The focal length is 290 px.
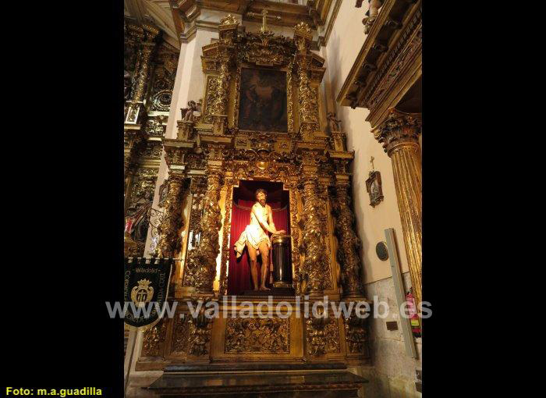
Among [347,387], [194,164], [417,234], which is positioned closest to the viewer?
[417,234]

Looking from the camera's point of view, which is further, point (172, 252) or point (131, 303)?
point (172, 252)

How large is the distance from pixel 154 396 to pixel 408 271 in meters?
4.00

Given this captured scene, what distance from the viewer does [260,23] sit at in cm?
910

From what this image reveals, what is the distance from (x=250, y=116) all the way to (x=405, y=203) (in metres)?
4.64

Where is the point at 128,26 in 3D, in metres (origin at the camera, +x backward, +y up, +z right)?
(-11.41, 6.74, -5.64)

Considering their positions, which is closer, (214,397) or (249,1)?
(214,397)

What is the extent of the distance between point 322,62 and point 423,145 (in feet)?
25.1

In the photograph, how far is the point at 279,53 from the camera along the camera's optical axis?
789cm

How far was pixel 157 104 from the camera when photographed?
11047mm

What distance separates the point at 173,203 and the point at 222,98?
282 cm

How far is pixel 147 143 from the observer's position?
390 inches

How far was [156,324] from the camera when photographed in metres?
4.62

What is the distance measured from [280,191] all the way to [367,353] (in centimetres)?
359

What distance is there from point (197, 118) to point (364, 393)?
6422 mm

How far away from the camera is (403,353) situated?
409cm

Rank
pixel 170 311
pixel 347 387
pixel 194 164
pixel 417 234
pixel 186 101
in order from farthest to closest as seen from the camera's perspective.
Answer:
pixel 186 101 → pixel 194 164 → pixel 170 311 → pixel 347 387 → pixel 417 234

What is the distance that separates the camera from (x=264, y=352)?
4773mm

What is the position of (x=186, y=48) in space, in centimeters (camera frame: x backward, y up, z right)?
(-873, 448, -257)

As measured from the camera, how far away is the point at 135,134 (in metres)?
9.47

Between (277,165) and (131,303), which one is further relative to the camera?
(277,165)

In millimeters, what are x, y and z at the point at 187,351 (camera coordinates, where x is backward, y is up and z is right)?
(-4582, -2388, -1338)

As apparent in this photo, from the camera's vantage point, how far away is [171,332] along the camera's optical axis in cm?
473
